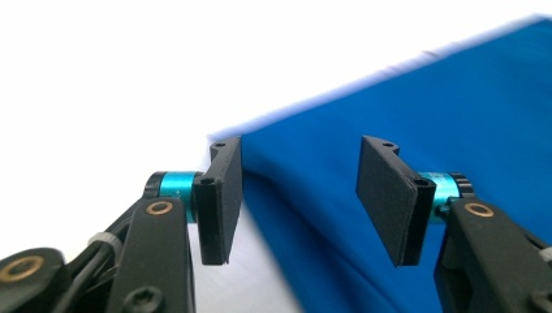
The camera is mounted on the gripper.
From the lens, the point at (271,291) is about 0.12 m away.
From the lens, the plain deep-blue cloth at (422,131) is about 0.18 m away.
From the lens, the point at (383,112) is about 0.19 m away.
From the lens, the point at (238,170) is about 0.10 m away.
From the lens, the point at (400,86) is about 0.20 m away.
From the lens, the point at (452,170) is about 0.17 m away.
